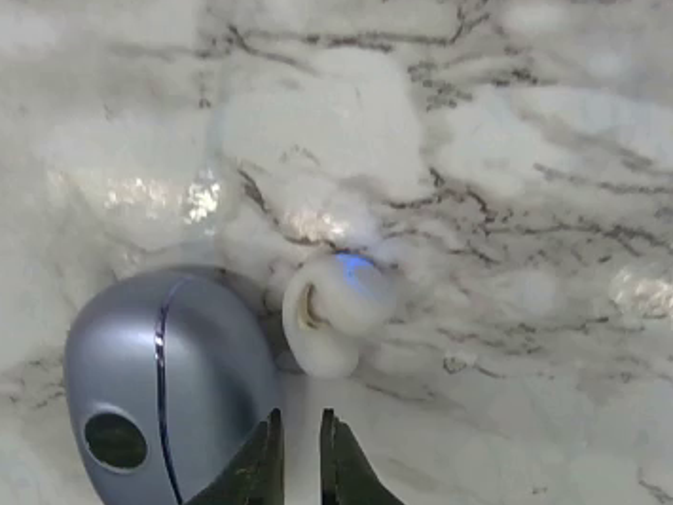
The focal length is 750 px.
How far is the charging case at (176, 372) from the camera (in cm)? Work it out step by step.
Actual span: about 4.8 cm
Edge pixels: (78, 445), (255, 314)
Apparent span = sqrt((255 - 78)^2 + (445 - 314)^2) = 220 px
Distance from the camera = focal length * actual span / apparent span = 750 * 4.8 / 220 = 16.4 cm
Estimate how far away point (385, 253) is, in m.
0.158
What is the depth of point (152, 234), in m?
0.166
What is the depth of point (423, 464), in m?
0.178
